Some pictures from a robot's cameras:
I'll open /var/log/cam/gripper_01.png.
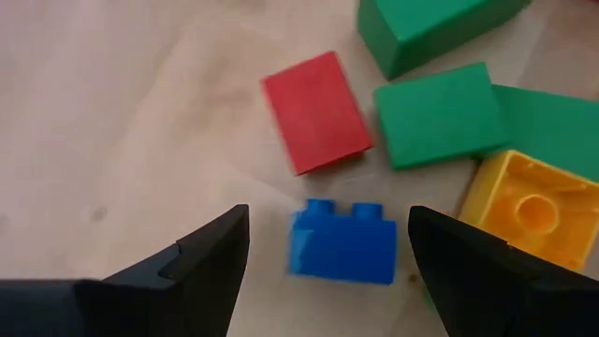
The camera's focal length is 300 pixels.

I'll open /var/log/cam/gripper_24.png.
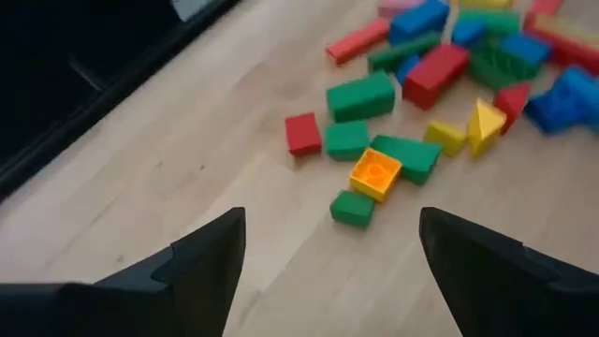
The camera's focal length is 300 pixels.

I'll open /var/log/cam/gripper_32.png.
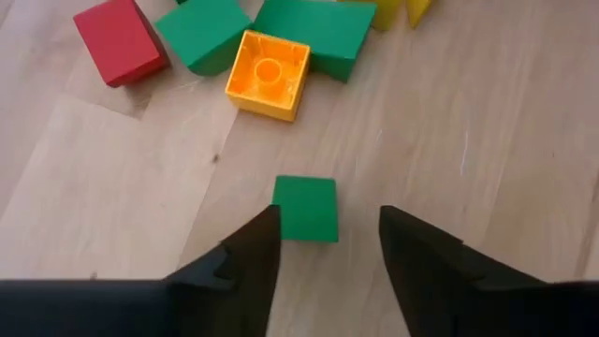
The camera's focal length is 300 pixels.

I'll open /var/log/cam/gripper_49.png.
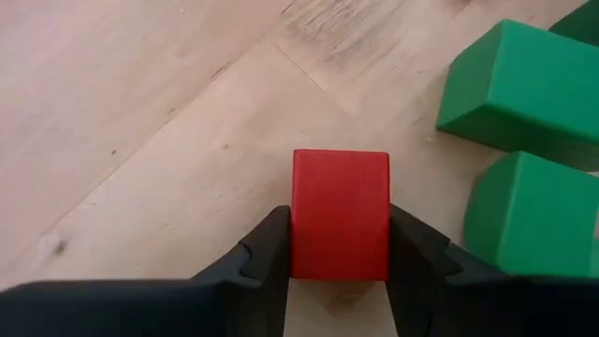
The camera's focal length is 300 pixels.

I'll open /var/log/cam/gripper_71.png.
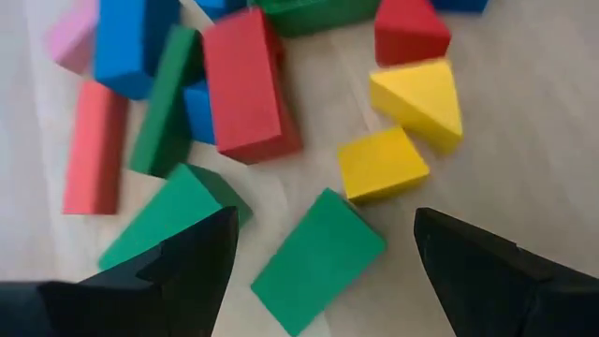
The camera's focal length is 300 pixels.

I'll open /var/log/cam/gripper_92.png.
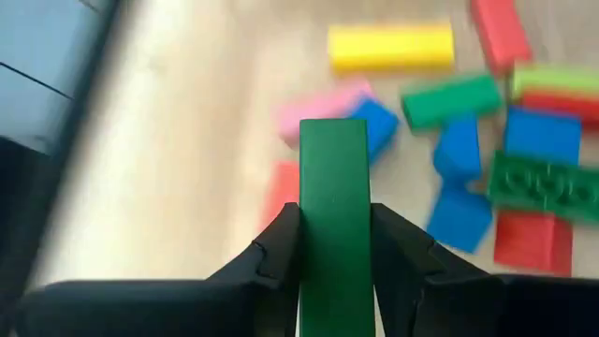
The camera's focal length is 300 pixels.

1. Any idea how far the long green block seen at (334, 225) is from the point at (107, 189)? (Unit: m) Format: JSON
{"value_m": 0.242}
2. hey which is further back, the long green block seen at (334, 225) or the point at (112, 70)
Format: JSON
{"value": "point at (112, 70)"}
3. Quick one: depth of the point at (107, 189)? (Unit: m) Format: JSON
{"value_m": 0.261}
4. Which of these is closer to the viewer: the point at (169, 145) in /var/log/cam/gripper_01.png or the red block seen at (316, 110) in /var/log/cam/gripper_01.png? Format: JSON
{"value": "red block seen at (316, 110) in /var/log/cam/gripper_01.png"}
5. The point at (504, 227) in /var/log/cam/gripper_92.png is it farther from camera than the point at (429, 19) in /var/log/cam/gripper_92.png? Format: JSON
{"value": false}
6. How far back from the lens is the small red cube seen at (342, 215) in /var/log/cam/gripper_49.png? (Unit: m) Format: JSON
{"value_m": 0.090}
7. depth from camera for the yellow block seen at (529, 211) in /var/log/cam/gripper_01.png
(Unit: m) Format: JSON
{"value_m": 0.096}
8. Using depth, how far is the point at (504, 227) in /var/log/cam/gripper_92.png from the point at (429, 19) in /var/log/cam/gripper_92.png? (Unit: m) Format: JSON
{"value_m": 0.176}
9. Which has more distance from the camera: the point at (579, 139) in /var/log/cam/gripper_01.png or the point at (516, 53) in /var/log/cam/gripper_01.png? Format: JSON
{"value": "point at (516, 53) in /var/log/cam/gripper_01.png"}
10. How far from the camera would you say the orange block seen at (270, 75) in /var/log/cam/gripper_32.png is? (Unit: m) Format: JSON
{"value_m": 0.146}
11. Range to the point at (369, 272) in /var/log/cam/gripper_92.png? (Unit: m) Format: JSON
{"value_m": 0.094}
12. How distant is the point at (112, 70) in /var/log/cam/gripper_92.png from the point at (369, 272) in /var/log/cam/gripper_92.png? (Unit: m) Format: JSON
{"value_m": 0.332}
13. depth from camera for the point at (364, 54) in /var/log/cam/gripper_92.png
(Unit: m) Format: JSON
{"value_m": 0.237}
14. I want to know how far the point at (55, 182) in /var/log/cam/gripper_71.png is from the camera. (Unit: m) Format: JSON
{"value_m": 0.186}
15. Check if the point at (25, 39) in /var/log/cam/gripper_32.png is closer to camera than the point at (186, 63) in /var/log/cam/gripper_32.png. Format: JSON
{"value": false}
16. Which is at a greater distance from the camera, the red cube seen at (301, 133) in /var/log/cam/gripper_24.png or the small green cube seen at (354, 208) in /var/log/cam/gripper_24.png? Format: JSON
{"value": "red cube"}
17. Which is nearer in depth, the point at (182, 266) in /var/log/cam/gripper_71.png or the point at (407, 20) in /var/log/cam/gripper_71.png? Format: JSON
{"value": "point at (182, 266) in /var/log/cam/gripper_71.png"}
